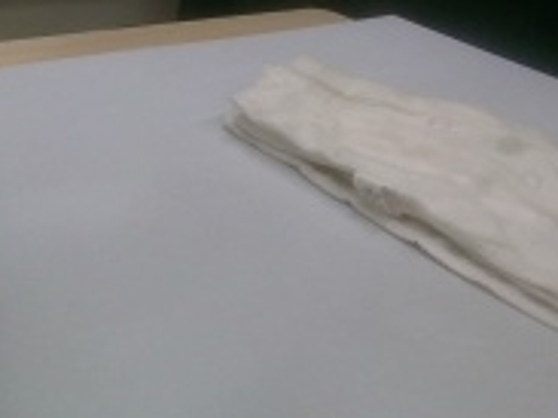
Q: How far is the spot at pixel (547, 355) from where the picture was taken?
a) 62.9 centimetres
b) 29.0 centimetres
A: b
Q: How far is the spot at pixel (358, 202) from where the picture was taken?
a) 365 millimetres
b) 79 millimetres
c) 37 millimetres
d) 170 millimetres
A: a
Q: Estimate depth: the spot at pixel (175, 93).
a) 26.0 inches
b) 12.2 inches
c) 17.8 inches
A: c
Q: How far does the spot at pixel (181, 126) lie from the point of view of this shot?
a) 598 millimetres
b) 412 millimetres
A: b
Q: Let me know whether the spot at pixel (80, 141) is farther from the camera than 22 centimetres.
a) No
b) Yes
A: b
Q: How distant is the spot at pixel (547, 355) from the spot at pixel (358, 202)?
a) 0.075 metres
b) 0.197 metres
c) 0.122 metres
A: c
